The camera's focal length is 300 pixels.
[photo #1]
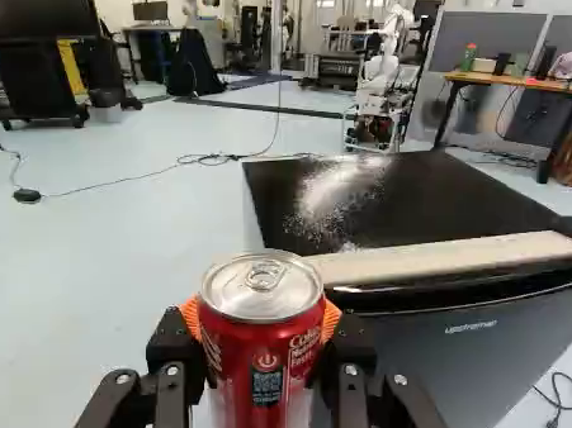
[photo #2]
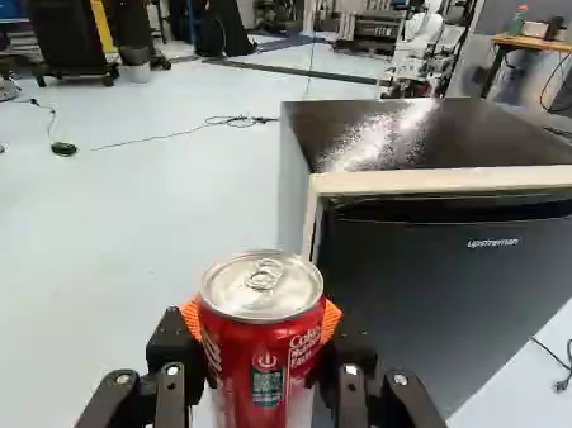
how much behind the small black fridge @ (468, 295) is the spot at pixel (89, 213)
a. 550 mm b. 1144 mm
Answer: b. 1144 mm
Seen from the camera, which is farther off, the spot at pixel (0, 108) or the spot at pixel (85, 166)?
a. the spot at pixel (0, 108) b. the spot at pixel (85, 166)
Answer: a. the spot at pixel (0, 108)
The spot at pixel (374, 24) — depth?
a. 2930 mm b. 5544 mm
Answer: b. 5544 mm
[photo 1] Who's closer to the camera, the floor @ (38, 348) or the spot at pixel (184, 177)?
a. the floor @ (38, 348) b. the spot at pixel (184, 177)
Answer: a. the floor @ (38, 348)
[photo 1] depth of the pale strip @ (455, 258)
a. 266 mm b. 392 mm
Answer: b. 392 mm
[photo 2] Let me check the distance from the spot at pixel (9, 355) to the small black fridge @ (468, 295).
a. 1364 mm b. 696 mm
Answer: a. 1364 mm
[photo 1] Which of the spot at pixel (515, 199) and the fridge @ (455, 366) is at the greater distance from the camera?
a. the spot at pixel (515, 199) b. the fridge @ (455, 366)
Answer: a. the spot at pixel (515, 199)
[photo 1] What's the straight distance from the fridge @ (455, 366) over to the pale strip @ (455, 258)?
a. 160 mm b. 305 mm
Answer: a. 160 mm
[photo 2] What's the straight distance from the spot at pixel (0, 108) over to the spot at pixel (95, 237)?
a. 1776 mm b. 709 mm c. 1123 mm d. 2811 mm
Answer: d. 2811 mm
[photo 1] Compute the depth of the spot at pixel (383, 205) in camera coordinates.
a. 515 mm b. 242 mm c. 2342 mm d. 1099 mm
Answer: a. 515 mm
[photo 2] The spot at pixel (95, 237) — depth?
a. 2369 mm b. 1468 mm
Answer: b. 1468 mm
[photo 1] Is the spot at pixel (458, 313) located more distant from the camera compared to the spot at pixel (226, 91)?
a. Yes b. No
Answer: b. No
